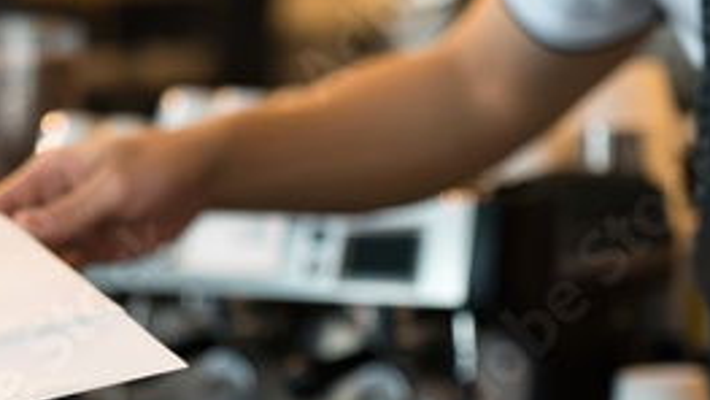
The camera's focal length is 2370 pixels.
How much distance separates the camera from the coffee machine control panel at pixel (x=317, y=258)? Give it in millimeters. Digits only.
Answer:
2153
